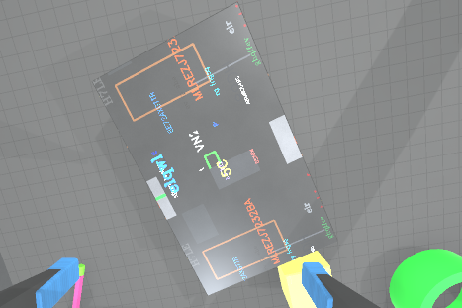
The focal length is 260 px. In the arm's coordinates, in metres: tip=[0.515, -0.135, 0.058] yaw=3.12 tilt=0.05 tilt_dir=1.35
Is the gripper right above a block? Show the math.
Block: pixel (294, 284)
Spot straight below the gripper: (200, 208)
Gap right in the picture ≈ 0.097 m
Gap up in the picture ≈ -0.092 m
Picture right, in the arm's axes = (cos(yaw), sin(yaw)) = (cos(3.12), sin(3.12)) = (-1.000, 0.022)
Picture up, in the arm's axes = (-sin(yaw), cos(yaw)) = (-0.022, -1.000)
Move = gap right * picture right + gap up * picture up = 0.097 * (-1.000, 0.022) + (-0.092) * (-0.022, -1.000) = (-0.095, 0.094) m
Target = tip + move = (0.515, -0.135) + (-0.095, 0.094) = (0.420, -0.041) m
Length of the move = sqrt((-0.095)^2 + 0.094^2) = 0.134 m
Lined up (within 0.02 m)? 0.134 >= 0.02, so no
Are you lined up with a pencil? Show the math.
Pencil: pixel (77, 305)
Spot straight below the gripper: (200, 208)
Gap right in the picture ≈ -0.160 m
Gap up in the picture ≈ -0.155 m
Picture right, in the arm's axes = (cos(yaw), sin(yaw)) = (cos(3.12), sin(3.12)) = (-1.000, 0.022)
Picture up, in the arm's axes = (-sin(yaw), cos(yaw)) = (-0.022, -1.000)
Move = gap right * picture right + gap up * picture up = -0.160 * (-1.000, 0.022) + (-0.155) * (-0.022, -1.000) = (0.163, 0.151) m
Target = tip + move = (0.515, -0.135) + (0.163, 0.151) = (0.678, 0.016) m
Length of the move = sqrt(0.163^2 + 0.151^2) = 0.222 m
Lined up (within 0.02 m)? 0.222 >= 0.02, so no
